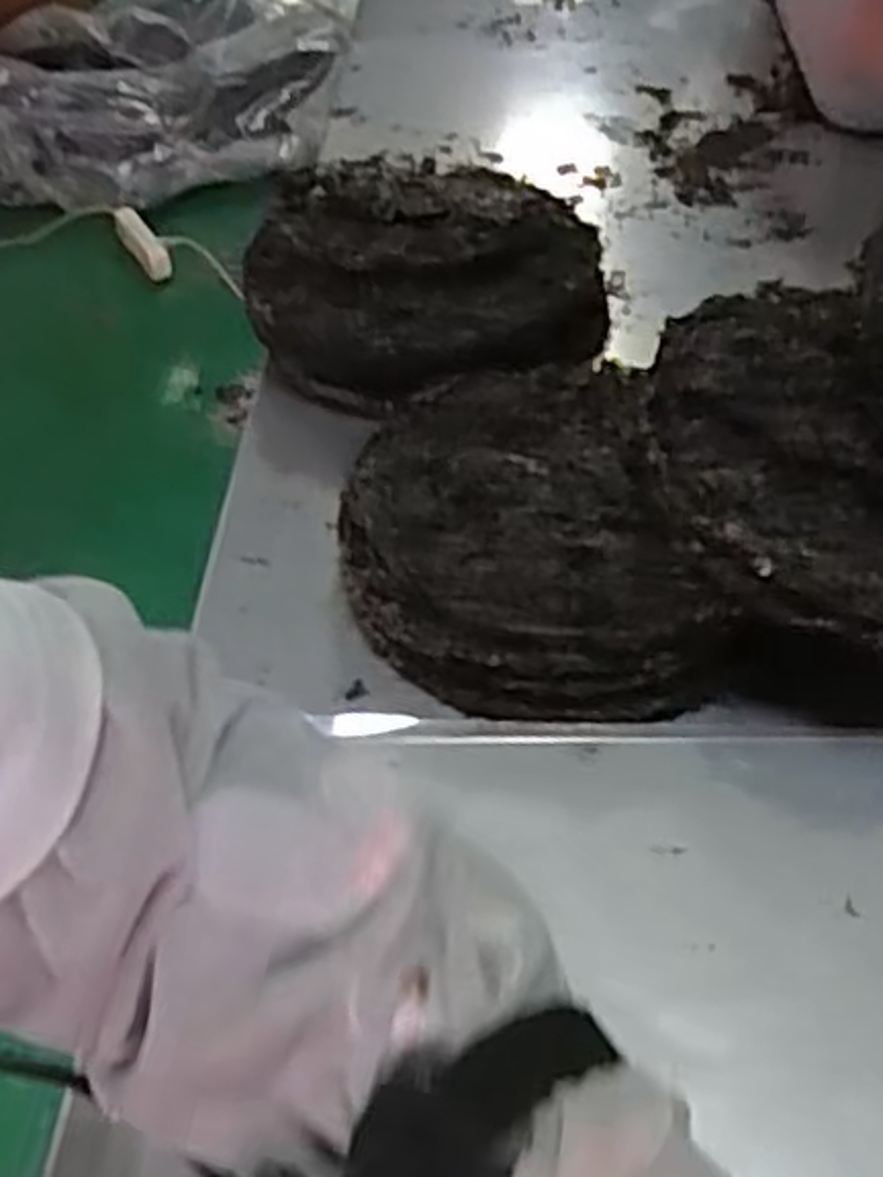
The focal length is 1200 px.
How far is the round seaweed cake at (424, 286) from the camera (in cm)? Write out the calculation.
Endpoints: (241, 288), (606, 288)
Actual span ≈ 21.0 cm
Span in the image = 606 - 241 = 365 px
Distance = focal length * actual span / span in the image = 1200 * 21.0 / 365 = 69.0 cm
